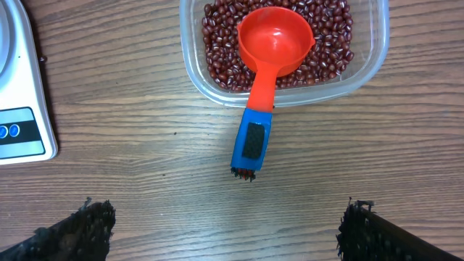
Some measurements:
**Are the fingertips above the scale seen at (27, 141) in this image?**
no

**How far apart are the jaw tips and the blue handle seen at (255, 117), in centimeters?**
approximately 9.5 centimeters

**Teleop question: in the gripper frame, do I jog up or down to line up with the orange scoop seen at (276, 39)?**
up

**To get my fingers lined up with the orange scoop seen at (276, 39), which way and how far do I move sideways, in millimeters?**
43 millimeters to the right

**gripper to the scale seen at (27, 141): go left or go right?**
left

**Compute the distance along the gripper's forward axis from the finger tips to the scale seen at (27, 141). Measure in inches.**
approximately 6.3 inches

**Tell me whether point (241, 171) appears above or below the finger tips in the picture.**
above

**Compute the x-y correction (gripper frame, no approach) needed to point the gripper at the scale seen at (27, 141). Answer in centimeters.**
23.0 centimeters to the left / 5.1 centimeters down

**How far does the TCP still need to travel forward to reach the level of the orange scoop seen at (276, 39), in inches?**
approximately 6.7 inches

